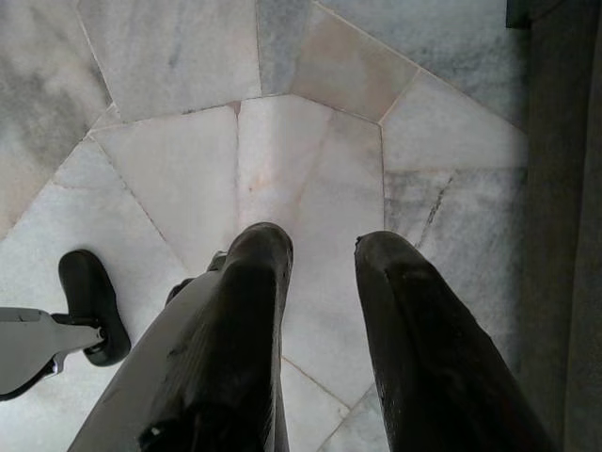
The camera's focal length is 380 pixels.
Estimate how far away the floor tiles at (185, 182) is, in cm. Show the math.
Actual size ~ 18.6 cm
Edge pixels: (144, 210), (237, 148)
Apparent size = sqrt((237 - 144)**2 + (210 - 148)**2) = 112 px
Depth = focal length * actual size / apparent size = 380 * 18.6 / 112 = 63.1 cm
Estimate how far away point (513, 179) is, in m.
0.659
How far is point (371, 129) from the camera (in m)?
0.642
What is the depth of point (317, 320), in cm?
65.9
